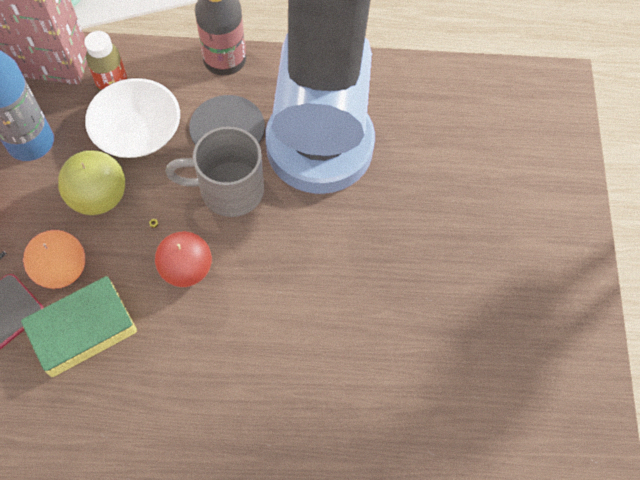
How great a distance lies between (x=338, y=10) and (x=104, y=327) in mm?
427

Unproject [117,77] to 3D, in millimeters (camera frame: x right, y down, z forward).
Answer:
(-260, -209, 985)

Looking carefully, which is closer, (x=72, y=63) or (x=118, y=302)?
(x=118, y=302)

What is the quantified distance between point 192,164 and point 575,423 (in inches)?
20.60

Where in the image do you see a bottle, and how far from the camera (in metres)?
(104, 60), 0.953 metres

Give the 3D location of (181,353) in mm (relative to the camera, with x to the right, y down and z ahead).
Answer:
(-157, 129, 871)

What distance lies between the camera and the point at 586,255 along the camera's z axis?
3.070ft

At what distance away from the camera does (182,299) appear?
89.8 cm

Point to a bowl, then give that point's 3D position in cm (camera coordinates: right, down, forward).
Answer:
(132, 118), at (-24.4, -15.8, 99.8)

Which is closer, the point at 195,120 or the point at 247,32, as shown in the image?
the point at 195,120

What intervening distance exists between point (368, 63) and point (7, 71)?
40.1cm

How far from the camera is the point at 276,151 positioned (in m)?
0.95

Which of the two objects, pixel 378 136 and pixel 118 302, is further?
pixel 378 136

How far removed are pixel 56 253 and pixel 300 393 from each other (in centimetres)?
31.3

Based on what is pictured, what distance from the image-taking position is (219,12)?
0.94 m

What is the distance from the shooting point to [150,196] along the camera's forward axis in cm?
95.5

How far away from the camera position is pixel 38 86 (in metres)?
1.02

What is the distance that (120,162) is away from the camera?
97.4cm

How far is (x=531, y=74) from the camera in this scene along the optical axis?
104.9cm
